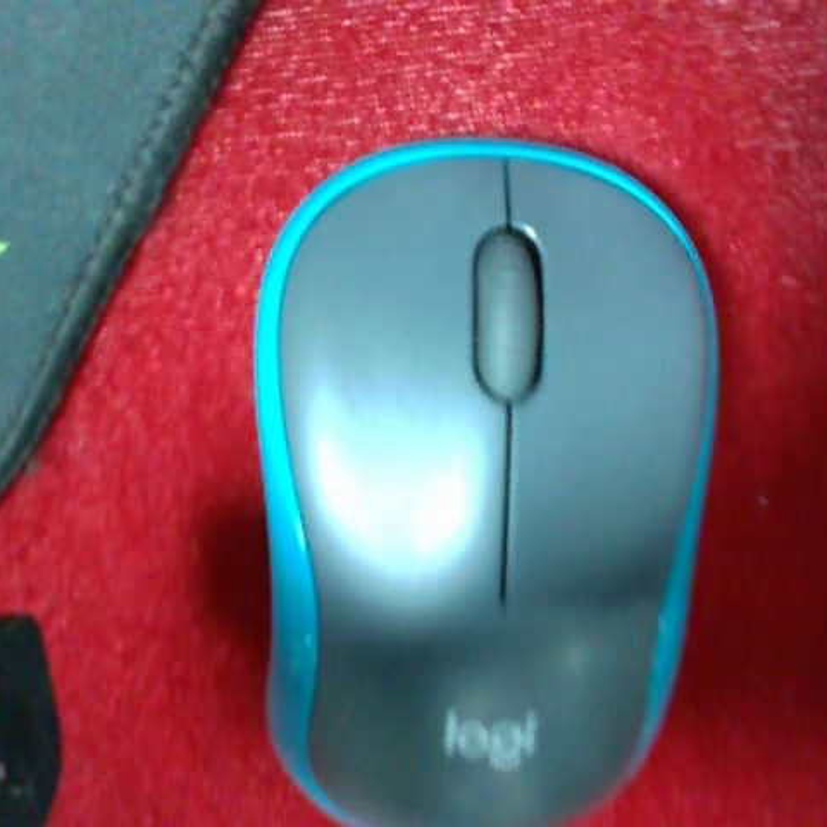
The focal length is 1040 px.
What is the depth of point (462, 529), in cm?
11.2
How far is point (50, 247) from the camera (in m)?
0.130
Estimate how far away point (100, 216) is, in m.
0.130
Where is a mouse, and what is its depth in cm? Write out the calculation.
Position in the image: (485, 319)
Opposite edges: (262, 482), (707, 482)
Span in the image = 707 - 262 = 445 px
Real span ~ 5.1 cm
Distance from the camera = focal length * real span / span in the image = 1040 * 5.1 / 445 = 11.9 cm
